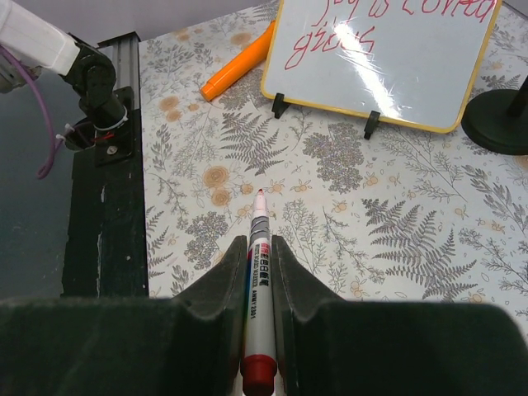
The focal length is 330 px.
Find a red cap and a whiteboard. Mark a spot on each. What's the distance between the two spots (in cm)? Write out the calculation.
Red cap: pixel (259, 367), depth ≈ 8.0 cm
Whiteboard: pixel (402, 59), depth ≈ 44.8 cm
Gap across the image ≈ 30.7 cm
Depth gap = 44.8 − 8.0 = 36.8 cm
Straight-line distance = √(gap across the image² + depth gap²) = √(30.7² + 36.8²) = 47.9 cm
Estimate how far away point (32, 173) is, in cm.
57.1
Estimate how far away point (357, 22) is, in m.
0.467
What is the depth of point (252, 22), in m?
0.710
